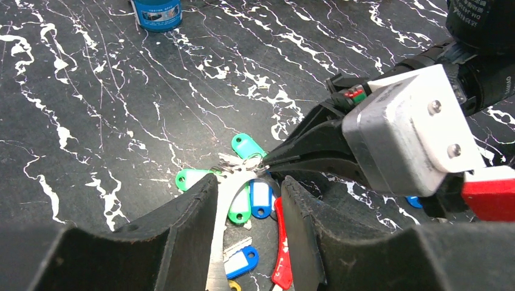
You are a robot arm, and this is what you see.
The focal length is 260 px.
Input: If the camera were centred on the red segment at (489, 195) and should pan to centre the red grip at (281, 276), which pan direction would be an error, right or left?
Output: right
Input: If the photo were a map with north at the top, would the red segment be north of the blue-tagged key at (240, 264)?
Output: yes
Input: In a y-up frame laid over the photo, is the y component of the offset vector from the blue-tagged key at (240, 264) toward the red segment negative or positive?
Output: positive
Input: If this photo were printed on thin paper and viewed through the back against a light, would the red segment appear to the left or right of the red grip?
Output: left
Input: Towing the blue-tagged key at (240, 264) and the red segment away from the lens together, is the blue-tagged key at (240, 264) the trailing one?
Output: no
